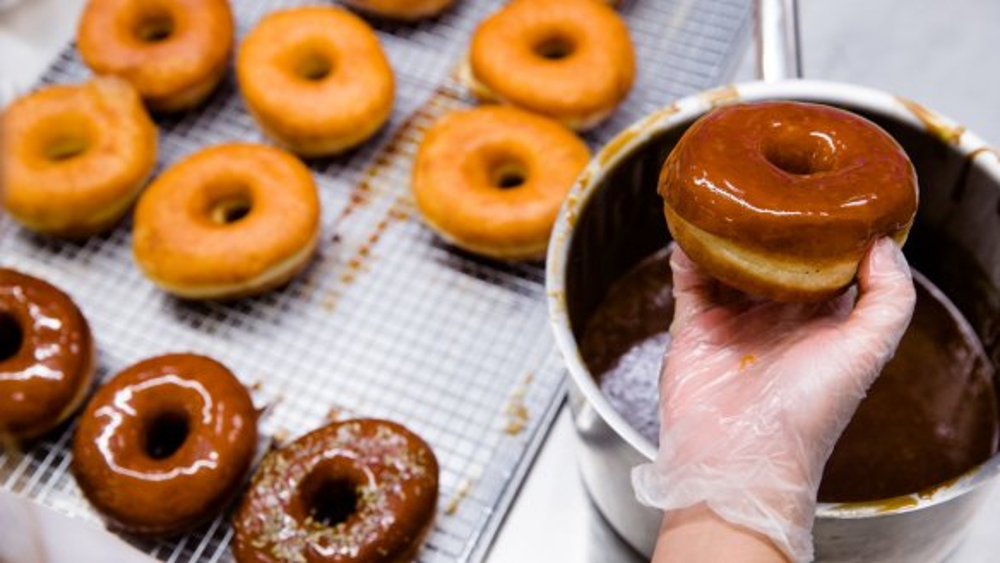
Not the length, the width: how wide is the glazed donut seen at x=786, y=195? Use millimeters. That'd be about 93 mm.
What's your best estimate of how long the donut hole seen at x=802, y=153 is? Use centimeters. I'd say 2.7 cm.
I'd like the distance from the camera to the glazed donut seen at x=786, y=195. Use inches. I'd estimate 23.8 in.
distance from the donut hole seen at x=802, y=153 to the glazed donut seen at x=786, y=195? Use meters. Looks like 0.033 m.
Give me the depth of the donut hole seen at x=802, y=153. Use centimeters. 63.0 cm, roughly.
